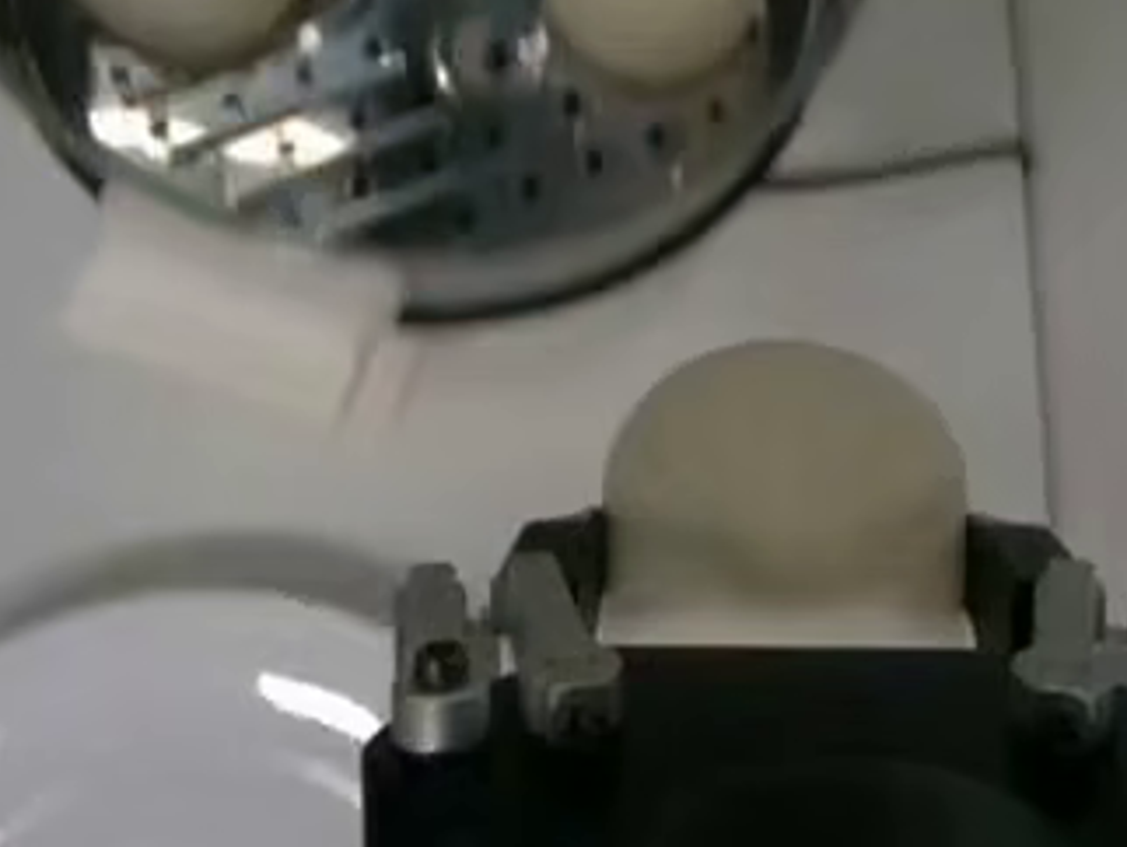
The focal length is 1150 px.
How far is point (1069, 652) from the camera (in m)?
0.16
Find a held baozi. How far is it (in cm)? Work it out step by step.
Pixel: (782, 481)
Edge pixels: (610, 473), (960, 483)
Apparent size = sqrt((960 - 610)^2 + (483 - 473)^2) = 350 px
Real size: about 7.0 cm
Distance from the camera = focal length * real size / apparent size = 1150 * 7.0 / 350 = 23.0 cm
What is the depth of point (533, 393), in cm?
51.3
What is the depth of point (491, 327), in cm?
51.8
